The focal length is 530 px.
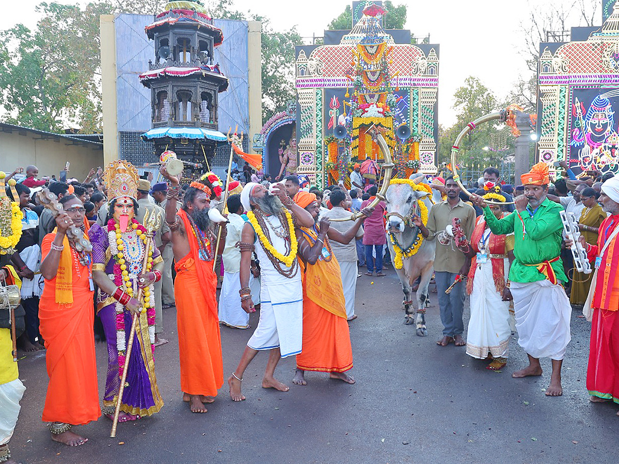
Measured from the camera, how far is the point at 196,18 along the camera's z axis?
19.7 meters

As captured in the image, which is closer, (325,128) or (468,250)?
(468,250)

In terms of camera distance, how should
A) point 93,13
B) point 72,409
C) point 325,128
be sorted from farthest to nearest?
point 93,13 > point 325,128 > point 72,409

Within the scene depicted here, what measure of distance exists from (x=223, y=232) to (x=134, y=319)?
124 centimetres

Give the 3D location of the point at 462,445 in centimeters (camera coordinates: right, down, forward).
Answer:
(111, 155, 391)

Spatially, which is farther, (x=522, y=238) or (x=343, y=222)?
(x=343, y=222)

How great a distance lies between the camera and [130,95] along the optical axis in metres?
24.5

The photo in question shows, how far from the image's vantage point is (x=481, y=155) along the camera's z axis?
25953mm

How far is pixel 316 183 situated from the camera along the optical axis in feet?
74.2

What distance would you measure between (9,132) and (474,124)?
829 inches

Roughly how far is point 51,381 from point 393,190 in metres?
4.57

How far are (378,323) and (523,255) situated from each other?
2767mm

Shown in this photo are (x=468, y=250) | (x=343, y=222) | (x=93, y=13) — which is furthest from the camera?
(x=93, y=13)

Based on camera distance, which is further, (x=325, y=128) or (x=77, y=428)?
(x=325, y=128)

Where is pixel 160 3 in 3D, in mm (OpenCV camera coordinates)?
(-8312, -12736, 29558)

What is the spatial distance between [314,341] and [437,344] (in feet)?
6.42

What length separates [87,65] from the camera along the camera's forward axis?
29.3 metres

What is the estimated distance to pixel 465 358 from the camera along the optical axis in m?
5.87

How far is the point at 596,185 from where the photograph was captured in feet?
26.0

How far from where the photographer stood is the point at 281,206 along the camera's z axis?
4841 mm

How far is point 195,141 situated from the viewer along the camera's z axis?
1952 cm

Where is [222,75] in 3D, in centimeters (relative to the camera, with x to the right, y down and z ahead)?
(-331, -597, 2027)

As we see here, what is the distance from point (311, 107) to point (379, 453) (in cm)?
2030
